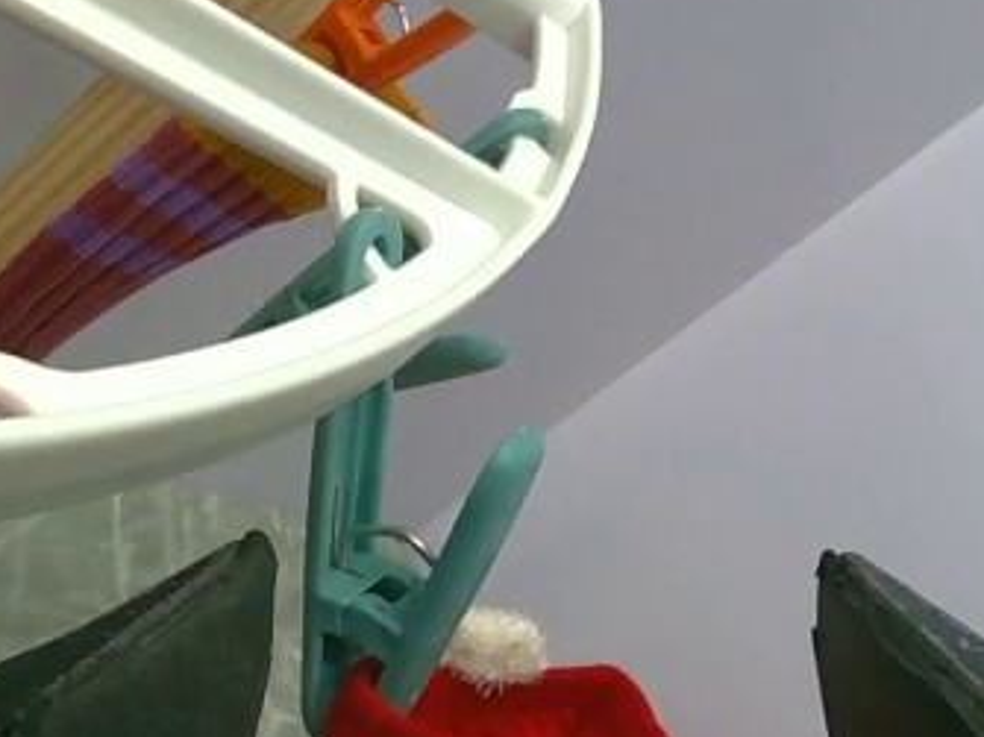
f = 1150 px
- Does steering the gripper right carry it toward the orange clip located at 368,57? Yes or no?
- No.
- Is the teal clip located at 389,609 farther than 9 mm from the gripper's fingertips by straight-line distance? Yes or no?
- Yes.
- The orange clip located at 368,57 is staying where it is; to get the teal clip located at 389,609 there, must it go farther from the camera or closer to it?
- Farther.
